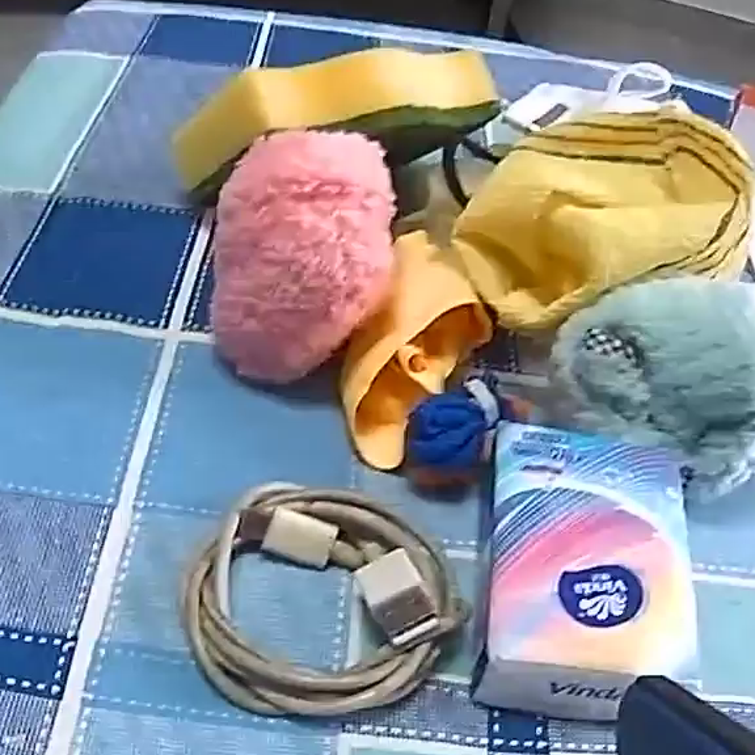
the fluffy pink plush seen at (306, 210) distance from the smooth orange-yellow cloth seen at (429, 323): 0.047 m
the fluffy pink plush actual length: 0.070 m
breadth of the fluffy pink plush: 0.050 m
the fluffy pink plush camera range: 0.257 m
